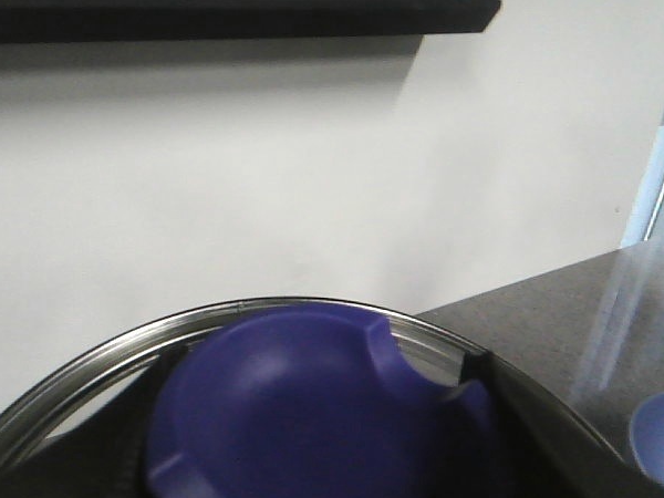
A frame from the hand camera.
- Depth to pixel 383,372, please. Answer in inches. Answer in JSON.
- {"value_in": 4}
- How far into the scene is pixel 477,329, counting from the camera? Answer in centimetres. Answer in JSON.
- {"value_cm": 59}
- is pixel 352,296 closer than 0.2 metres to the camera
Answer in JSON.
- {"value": false}
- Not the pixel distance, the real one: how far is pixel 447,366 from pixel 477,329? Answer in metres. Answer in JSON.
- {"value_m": 0.43}
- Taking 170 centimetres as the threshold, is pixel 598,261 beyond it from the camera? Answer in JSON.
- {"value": false}
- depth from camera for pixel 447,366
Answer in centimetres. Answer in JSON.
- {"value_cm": 17}
